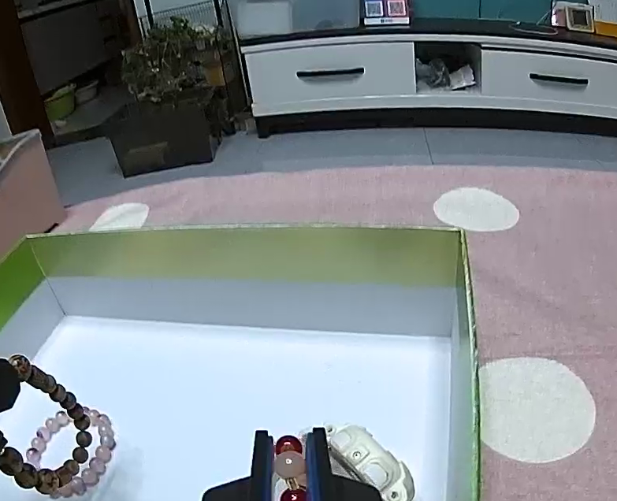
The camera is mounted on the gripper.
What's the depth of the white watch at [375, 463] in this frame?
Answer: Roughly 16.2 centimetres from the viewpoint.
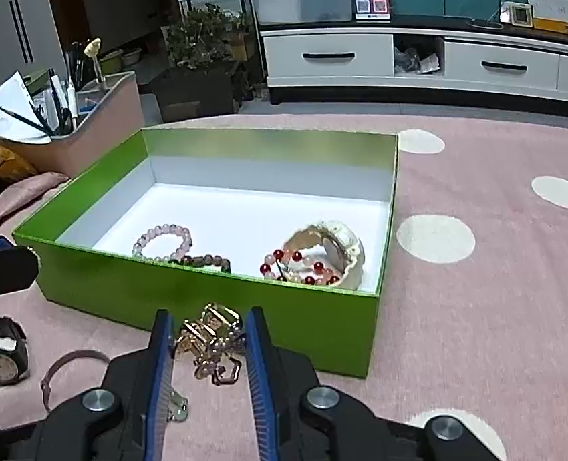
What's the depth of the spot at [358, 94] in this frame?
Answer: Roughly 184.0 centimetres from the viewpoint.
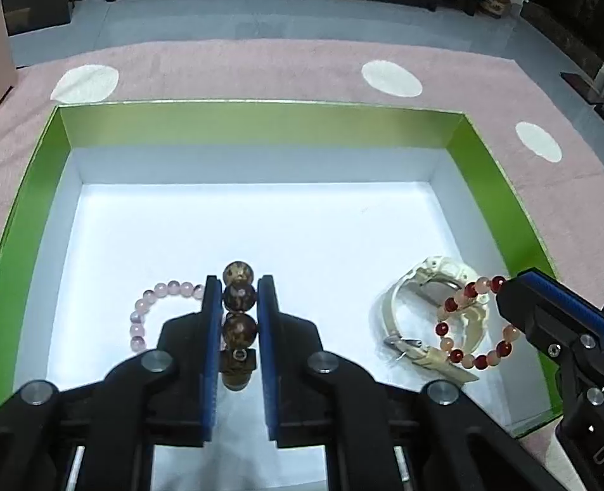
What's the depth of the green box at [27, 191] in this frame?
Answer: Roughly 15.6 centimetres from the viewpoint.
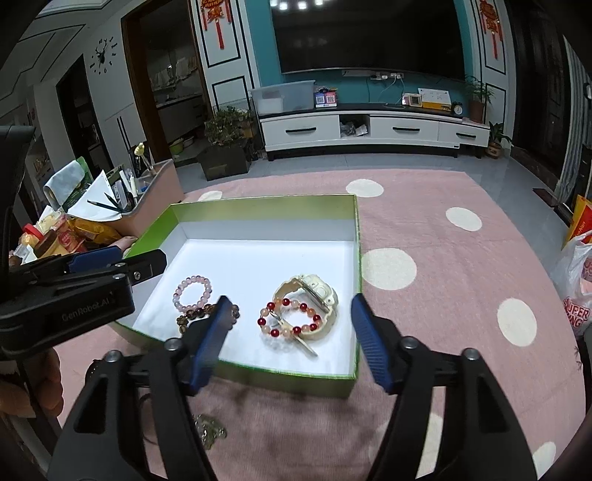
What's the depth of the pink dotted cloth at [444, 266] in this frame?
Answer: Roughly 24.2 centimetres from the viewpoint.
